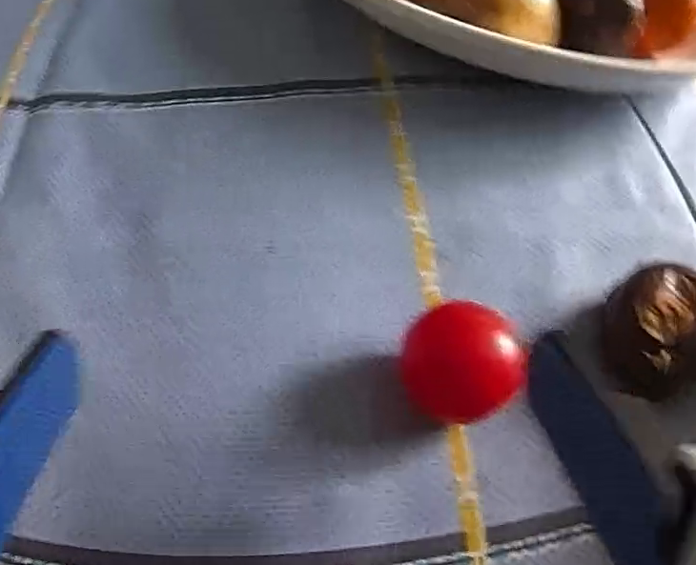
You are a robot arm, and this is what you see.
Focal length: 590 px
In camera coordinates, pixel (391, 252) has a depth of 17.7 cm.
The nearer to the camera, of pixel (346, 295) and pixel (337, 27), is pixel (346, 295).
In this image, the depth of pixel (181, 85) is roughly 21.1 cm.
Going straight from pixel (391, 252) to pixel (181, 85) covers 10.8 cm.
